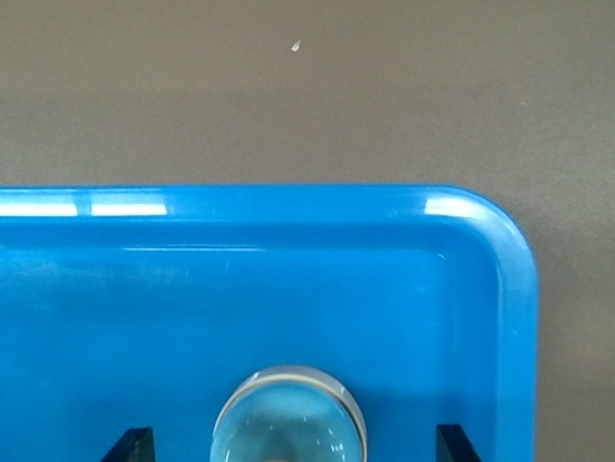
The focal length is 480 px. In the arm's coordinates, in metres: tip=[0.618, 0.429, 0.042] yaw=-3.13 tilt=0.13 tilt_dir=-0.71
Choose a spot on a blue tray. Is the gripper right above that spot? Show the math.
Blue tray: pixel (96, 313)
Where the gripper would land: (298, 424)
Error right in the picture ~ -0.094 m
Error up in the picture ~ 0.036 m
Picture right, in the arm's axes = (cos(yaw), sin(yaw)) = (cos(-3.13), sin(-3.13)) = (-1.000, -0.012)
Picture up, in the arm's axes = (-sin(yaw), cos(yaw)) = (0.012, -1.000)
Move = error right * picture right + error up * picture up = -0.094 * (-1.000, -0.012) + 0.036 * (0.012, -1.000) = (0.094, -0.035) m
Target = tip + move = (0.618, 0.429) + (0.094, -0.035) = (0.712, 0.394) m
Distance to move = sqrt(0.094**2 + (-0.035)**2) = 0.100 m
Lined up (within 0.02 m)? 0.100 >= 0.02, so no
